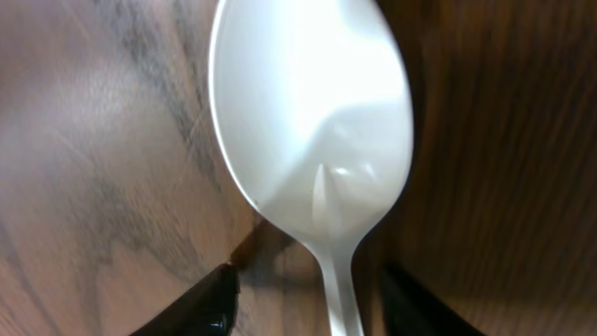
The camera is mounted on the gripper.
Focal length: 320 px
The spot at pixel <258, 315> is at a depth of 11 centimetres.
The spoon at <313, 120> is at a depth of 7 centimetres.
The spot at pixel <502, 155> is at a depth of 7 centimetres.
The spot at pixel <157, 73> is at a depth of 7 centimetres.
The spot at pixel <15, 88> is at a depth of 7 centimetres.
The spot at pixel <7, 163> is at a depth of 8 centimetres.
